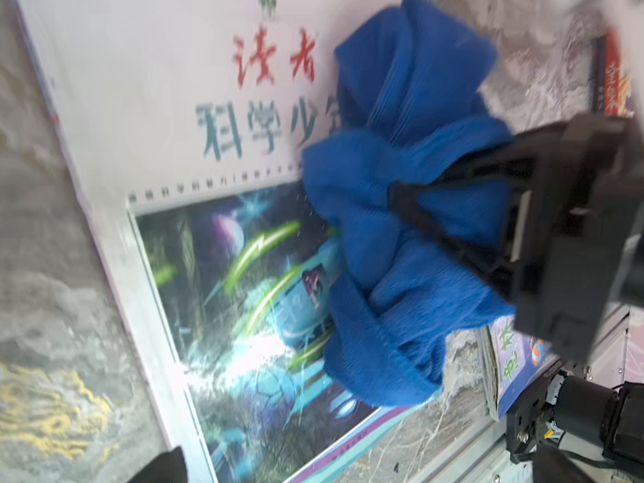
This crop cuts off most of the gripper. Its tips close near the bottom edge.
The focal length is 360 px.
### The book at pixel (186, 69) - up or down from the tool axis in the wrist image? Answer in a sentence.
To point straight at the book at pixel (186, 69), the robot's hand shifts in its camera picture up.

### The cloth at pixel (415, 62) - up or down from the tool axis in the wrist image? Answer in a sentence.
To point straight at the cloth, the robot's hand shifts in its camera picture up.

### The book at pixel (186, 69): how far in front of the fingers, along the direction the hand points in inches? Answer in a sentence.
Along the gripper's pointing direction, the book at pixel (186, 69) lies ahead of the fingertips by 4.4 in.

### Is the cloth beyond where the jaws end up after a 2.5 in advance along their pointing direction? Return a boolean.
true

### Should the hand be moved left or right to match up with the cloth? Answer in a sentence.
Relative to the end effector, the cloth falls on the right.

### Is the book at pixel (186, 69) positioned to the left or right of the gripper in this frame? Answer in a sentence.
Relative to my fingers, the book at pixel (186, 69) is on my left.

